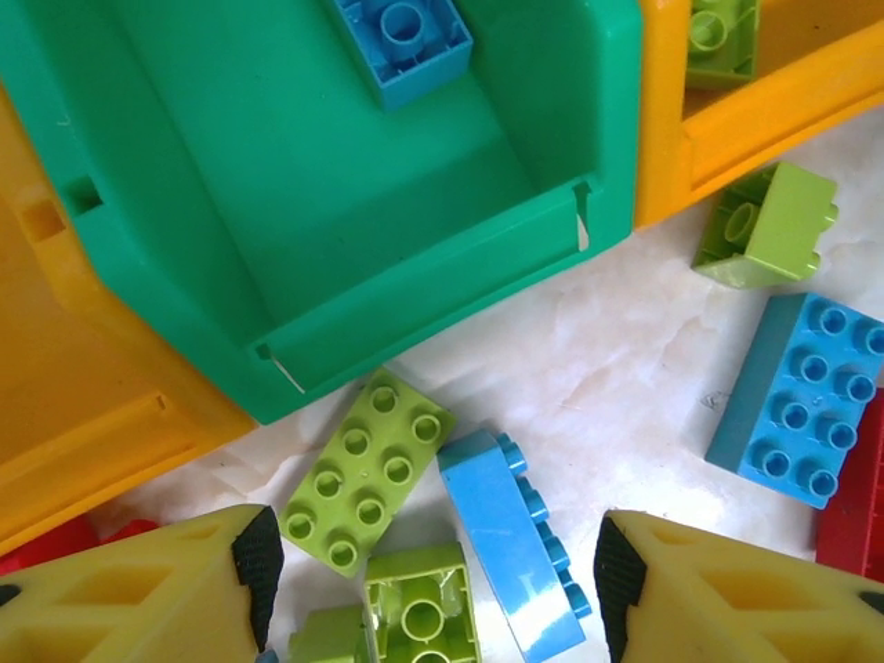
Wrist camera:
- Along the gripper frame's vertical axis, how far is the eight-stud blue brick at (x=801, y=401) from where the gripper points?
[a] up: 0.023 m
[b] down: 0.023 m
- b
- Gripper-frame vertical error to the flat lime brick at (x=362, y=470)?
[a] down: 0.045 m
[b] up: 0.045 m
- a
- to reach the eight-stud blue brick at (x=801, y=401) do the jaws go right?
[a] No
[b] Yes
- b
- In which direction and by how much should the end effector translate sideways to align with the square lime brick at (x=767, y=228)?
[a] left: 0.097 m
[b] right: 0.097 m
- b
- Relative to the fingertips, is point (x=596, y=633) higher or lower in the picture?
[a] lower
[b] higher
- a
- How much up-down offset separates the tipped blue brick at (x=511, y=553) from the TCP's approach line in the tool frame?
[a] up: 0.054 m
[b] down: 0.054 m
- b
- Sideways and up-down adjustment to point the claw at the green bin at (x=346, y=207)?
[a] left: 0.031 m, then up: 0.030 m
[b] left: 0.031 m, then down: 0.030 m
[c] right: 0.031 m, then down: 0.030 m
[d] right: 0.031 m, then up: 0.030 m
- a
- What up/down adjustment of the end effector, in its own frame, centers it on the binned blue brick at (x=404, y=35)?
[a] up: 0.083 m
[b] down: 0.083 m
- a
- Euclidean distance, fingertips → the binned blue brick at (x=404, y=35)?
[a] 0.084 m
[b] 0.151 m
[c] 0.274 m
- b
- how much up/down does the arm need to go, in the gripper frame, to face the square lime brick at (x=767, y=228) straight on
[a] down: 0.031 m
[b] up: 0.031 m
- b
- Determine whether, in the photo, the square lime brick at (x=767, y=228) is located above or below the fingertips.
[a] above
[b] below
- a
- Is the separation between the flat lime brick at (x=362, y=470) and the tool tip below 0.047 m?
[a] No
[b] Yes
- a
